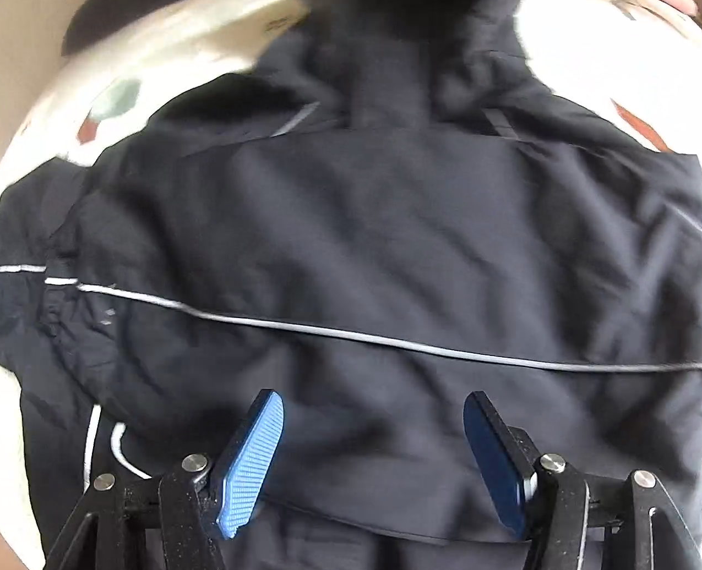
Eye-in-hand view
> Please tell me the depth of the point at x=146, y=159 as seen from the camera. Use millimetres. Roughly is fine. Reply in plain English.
I'd estimate 199 millimeters.
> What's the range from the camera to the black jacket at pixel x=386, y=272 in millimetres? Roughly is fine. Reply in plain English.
165 millimeters, roughly.
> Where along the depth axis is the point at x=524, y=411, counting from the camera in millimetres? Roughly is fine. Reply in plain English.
Depth: 148 millimeters.
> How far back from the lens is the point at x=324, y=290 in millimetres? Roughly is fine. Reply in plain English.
Approximately 164 millimeters.
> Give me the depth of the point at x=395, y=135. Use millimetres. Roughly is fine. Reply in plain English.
178 millimeters or so.
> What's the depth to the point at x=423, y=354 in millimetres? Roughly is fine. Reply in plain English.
Around 158 millimeters.
